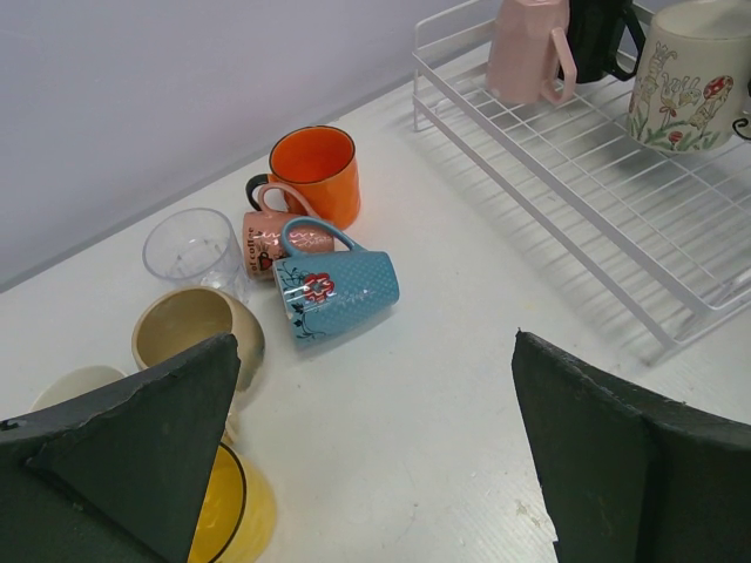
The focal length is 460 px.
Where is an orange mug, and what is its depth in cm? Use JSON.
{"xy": [311, 158], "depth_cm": 51.3}
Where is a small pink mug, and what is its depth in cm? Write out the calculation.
Location: (528, 49)
Endpoints: (491, 52), (570, 52)
Apparent size = 570 - 491 = 79 px
True size ≈ 9.0 cm
Depth = focal length × true size / apparent size = 460 × 9.0 / 79 = 52.4 cm
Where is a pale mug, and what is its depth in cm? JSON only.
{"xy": [689, 96], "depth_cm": 42.3}
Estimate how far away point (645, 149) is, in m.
0.550
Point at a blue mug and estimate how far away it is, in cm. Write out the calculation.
Location: (332, 290)
Endpoints: (280, 288), (387, 254)
Apparent size = √((387 - 280)² + (288 - 254)²) = 112 px
True size ≈ 10.3 cm
Depth = focal length × true size / apparent size = 460 × 10.3 / 112 = 42.3 cm
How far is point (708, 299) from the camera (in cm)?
43.6
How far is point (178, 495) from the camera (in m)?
0.107
